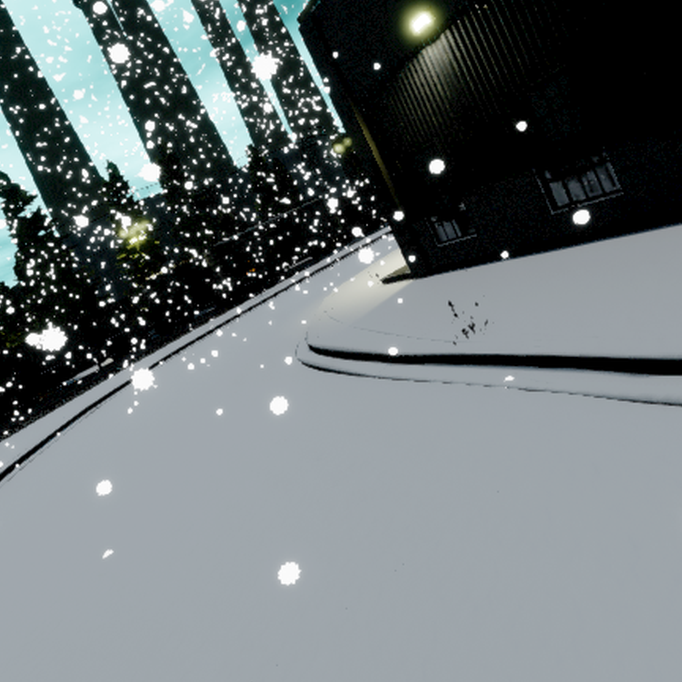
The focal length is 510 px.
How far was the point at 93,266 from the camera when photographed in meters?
49.0

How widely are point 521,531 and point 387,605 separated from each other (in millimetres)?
1168

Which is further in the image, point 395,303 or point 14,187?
point 14,187

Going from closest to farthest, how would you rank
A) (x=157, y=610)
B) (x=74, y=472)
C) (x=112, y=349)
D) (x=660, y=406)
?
1. (x=660, y=406)
2. (x=157, y=610)
3. (x=74, y=472)
4. (x=112, y=349)

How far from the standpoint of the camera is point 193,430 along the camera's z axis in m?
11.1

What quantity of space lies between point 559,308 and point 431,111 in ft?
20.5

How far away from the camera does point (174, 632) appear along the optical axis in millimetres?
4853

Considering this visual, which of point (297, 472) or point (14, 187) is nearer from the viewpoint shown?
point (297, 472)

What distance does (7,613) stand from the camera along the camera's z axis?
22.0 ft

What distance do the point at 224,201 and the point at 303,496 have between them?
12.9 feet

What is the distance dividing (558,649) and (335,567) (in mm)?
1997

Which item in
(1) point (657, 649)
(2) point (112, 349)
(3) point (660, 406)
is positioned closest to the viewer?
(1) point (657, 649)

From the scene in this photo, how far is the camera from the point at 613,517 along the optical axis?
396cm

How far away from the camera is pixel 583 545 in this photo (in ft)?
12.7

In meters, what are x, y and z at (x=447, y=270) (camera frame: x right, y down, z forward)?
(2.78, -1.95, 13.70)

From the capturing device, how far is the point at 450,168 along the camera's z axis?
38.8 ft

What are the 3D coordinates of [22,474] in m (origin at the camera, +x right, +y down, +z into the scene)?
(-9.70, 4.00, 14.99)

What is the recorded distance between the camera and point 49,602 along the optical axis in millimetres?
6456

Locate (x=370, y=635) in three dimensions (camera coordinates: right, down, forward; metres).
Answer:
(0.18, 2.07, 3.89)

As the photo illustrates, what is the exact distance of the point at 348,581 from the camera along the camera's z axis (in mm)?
4500

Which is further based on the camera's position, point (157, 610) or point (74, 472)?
point (74, 472)

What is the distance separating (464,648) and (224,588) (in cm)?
260

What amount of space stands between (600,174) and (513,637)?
862 centimetres
